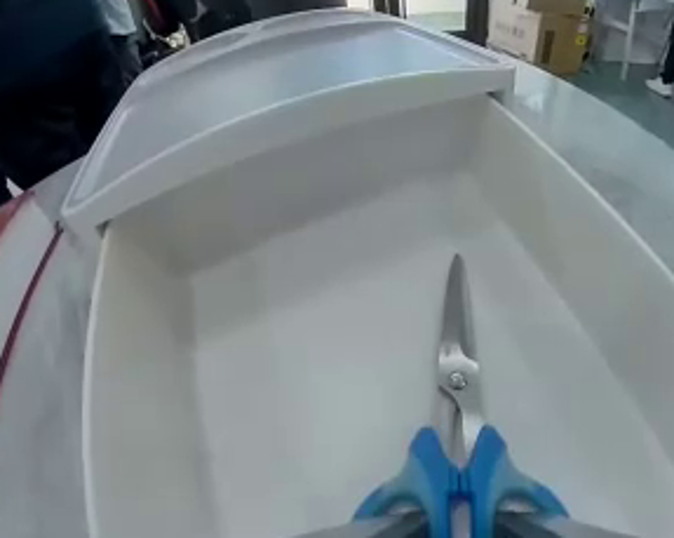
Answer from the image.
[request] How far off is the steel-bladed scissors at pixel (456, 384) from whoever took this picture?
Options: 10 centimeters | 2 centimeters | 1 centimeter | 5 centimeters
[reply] 10 centimeters
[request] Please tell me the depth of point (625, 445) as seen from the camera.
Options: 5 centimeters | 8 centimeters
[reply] 8 centimeters
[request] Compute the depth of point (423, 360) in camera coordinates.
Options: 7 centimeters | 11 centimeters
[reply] 11 centimeters
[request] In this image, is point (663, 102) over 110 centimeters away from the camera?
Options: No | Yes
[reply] Yes
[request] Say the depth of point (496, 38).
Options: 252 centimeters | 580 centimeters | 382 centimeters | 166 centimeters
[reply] 252 centimeters
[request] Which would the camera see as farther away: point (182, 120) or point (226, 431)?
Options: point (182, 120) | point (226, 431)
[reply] point (182, 120)
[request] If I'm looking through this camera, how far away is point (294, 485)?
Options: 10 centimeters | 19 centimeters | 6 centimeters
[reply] 10 centimeters
